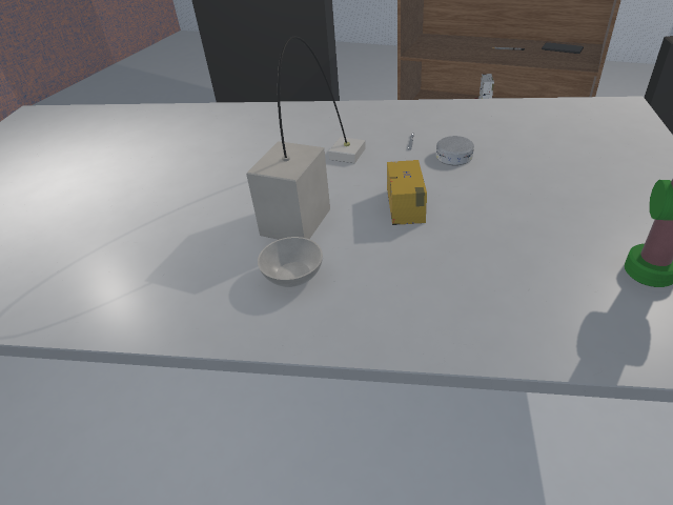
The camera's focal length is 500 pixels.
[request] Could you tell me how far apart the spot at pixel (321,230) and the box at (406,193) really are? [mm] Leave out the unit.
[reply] 185
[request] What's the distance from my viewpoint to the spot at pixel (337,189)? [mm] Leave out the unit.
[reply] 1119
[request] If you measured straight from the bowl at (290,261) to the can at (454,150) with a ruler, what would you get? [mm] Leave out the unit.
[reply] 477
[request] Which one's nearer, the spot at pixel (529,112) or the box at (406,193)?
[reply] box at (406,193)
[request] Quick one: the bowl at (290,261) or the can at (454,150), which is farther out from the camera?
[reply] can
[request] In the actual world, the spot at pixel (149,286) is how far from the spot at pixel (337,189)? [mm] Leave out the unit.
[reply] 444
